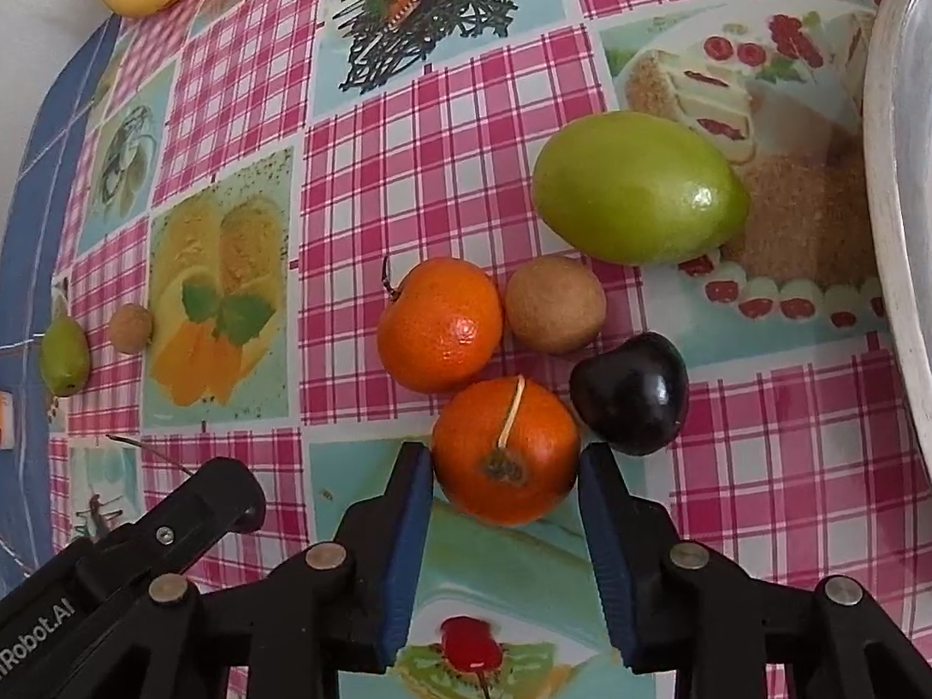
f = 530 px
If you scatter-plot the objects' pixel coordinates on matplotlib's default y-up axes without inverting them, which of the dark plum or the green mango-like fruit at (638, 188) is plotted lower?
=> the green mango-like fruit
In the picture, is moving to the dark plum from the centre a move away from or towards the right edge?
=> towards
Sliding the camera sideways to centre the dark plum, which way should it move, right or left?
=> right
